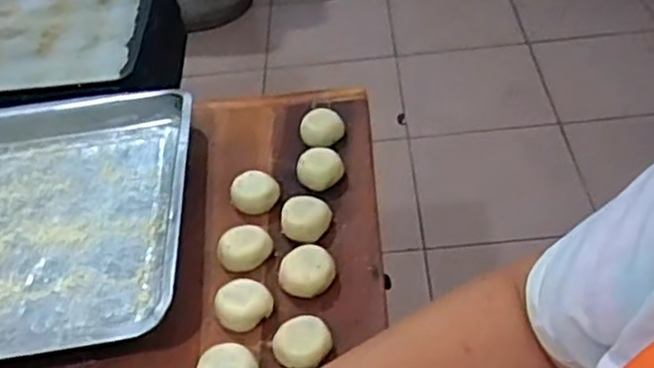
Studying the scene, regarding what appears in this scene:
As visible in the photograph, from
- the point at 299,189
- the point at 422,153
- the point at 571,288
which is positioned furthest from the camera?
the point at 422,153

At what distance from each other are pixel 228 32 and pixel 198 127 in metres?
1.57

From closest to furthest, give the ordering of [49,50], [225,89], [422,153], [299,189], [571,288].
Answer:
[571,288], [299,189], [49,50], [422,153], [225,89]

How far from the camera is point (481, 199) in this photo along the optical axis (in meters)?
1.65

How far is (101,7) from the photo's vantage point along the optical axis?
1281 millimetres

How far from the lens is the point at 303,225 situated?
756mm

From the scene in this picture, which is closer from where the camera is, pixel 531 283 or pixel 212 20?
pixel 531 283

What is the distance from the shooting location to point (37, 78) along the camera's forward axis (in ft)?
3.61

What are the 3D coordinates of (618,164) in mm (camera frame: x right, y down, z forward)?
(676, -46, 1633)

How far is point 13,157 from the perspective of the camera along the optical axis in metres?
0.93

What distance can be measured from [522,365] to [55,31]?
3.492 ft

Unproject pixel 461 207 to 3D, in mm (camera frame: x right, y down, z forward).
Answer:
(310, 54, 1637)

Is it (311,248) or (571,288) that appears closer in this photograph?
(571,288)

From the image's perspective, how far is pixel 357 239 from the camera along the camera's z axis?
29.44 inches

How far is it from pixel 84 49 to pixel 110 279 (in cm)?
56.2

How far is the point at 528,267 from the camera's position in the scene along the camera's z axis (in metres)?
0.45

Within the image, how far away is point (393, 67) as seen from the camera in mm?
2124

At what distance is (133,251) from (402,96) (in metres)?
1.33

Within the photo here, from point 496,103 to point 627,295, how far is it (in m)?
1.59

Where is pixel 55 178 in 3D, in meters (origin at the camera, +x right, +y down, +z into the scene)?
(-0.330, -0.006, 0.890)

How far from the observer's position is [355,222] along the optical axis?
2.508 ft

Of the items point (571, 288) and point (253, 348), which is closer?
point (571, 288)

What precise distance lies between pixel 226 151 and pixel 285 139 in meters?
0.08
